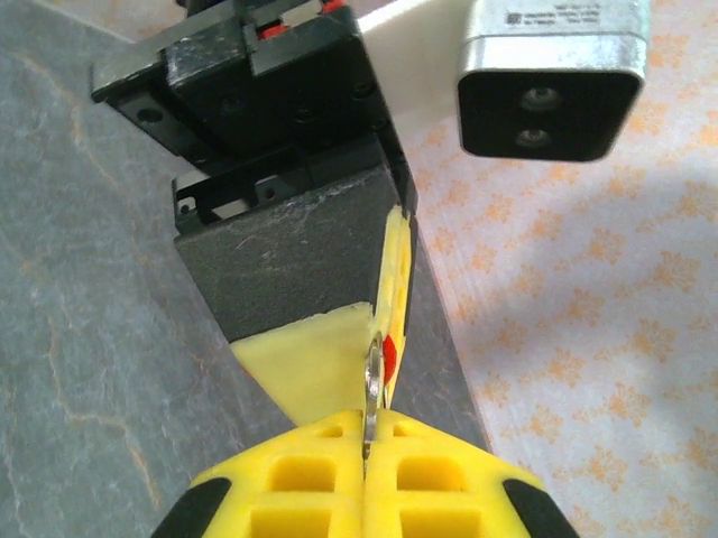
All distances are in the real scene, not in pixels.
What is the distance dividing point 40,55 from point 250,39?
552 mm

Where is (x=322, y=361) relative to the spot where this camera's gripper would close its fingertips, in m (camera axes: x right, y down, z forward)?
(-0.010, -0.013, 0.009)

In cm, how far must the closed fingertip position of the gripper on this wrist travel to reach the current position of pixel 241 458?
3.0

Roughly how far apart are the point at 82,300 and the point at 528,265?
24.34 inches

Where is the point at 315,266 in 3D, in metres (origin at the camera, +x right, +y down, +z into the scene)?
(-0.011, 0.000, 0.103)

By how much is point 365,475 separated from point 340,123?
0.083 metres

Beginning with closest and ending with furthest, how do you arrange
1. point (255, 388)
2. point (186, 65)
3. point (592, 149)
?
point (186, 65) → point (592, 149) → point (255, 388)

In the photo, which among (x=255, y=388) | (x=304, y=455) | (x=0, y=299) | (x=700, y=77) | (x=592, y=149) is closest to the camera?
(x=304, y=455)

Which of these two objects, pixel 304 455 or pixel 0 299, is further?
pixel 0 299

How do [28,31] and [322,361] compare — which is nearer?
[322,361]

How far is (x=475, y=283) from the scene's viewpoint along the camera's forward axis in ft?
2.565

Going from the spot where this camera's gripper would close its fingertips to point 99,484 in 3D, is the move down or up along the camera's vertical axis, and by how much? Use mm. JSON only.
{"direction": "down", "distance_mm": 143}

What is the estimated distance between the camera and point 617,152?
2.107 feet

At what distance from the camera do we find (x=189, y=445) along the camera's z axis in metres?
0.409

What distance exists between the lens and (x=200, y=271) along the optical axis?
11.1 cm

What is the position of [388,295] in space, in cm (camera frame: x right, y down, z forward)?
(0.7, 0.8, 11.6)

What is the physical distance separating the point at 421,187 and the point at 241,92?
0.820 metres

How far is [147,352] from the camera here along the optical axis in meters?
0.423

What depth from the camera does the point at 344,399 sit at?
4.22 inches

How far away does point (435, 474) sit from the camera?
0.240 feet

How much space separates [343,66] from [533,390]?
2.267 feet

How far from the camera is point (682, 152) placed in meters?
0.584

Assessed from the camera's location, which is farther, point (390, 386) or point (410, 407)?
point (410, 407)

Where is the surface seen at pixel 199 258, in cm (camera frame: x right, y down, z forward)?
(-4.2, -0.2, 11.2)

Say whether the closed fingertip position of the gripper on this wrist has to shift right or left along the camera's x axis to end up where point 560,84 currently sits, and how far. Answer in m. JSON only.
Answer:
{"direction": "right", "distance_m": 0.045}

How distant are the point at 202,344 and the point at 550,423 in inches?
20.41

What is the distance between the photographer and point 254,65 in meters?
0.093
